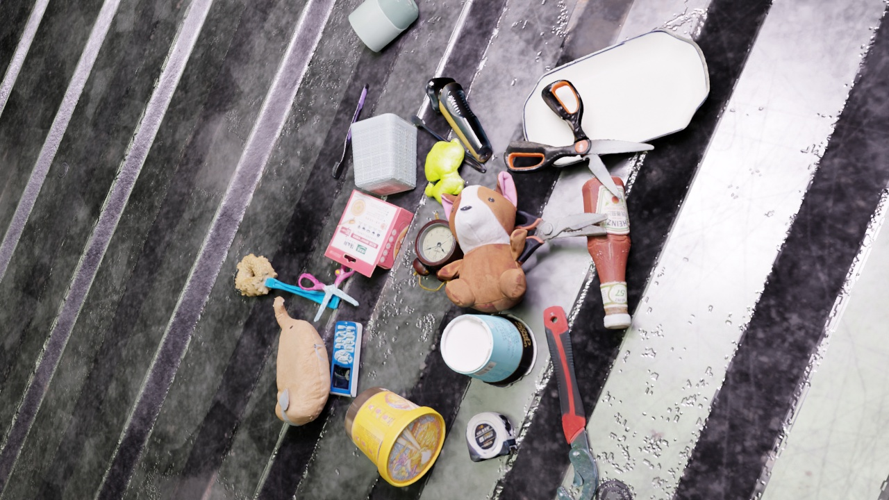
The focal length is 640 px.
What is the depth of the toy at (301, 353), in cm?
108.5
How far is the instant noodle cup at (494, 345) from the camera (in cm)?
89.3
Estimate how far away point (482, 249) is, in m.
0.840
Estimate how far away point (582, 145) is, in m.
0.885
